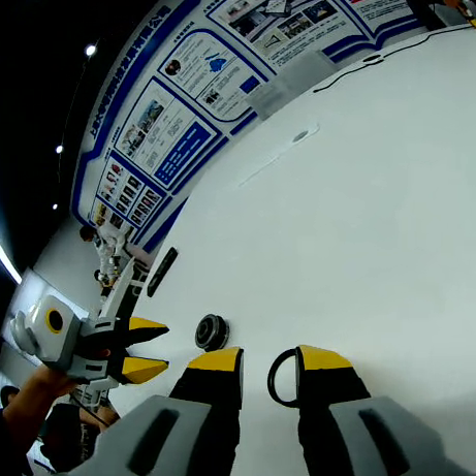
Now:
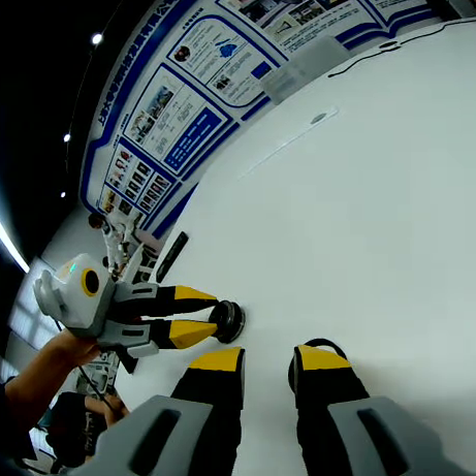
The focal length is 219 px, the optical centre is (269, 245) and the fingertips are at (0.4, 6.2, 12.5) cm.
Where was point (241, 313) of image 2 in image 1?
[226, 326]
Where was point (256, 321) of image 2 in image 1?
[240, 333]
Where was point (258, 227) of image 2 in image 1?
[243, 243]
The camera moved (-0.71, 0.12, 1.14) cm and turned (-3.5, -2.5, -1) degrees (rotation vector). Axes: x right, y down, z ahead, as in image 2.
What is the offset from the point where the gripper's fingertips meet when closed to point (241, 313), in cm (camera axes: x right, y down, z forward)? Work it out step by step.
Match in image 1: (226, 326)
Lens distortion: small
With the camera's turn undone = (226, 326) rotated by (3.5, 2.5, 1) degrees = (235, 310)
Shift in x = 235 - 241 = -6 px, too small to triangulate
Estimated depth: about 21.2 cm
Right of the camera: about -2.8 cm
Down from the camera: about 6.9 cm
From the fingertips = (right, down, depth) - fingertips = (-2.8, 6.9, 21.2) - (0.4, 6.2, 12.5) = (-3.2, 0.7, 8.7) cm
Between the fingers? no
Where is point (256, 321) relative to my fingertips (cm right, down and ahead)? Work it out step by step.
Match in image 1: (240, 333)
Lens distortion: small
With the camera's turn undone = (240, 333) rotated by (3.5, 2.5, 1) degrees = (249, 317)
Shift in x = 249 - 256 = -7 px, too small to triangulate
Estimated depth: about 19.7 cm
Right of the camera: about -1.2 cm
Down from the camera: about 7.2 cm
From the fingertips = (right, down, depth) - fingertips = (-1.2, 7.2, 19.7) - (0.4, 6.2, 12.5) = (-1.6, 1.0, 7.2) cm
Between the fingers? no
